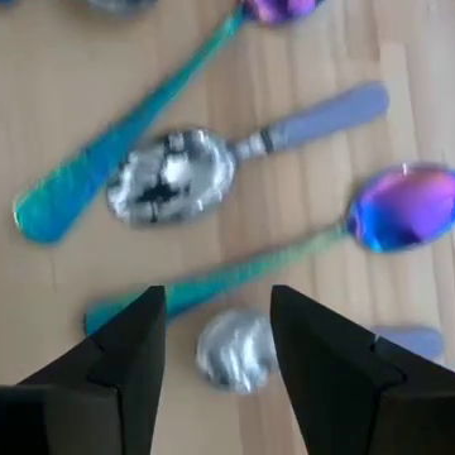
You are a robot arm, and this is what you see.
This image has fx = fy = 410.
Is 5 cm more than the distance from the fingertips to the teal-handled spoon at pixel (290, 250)? -> no
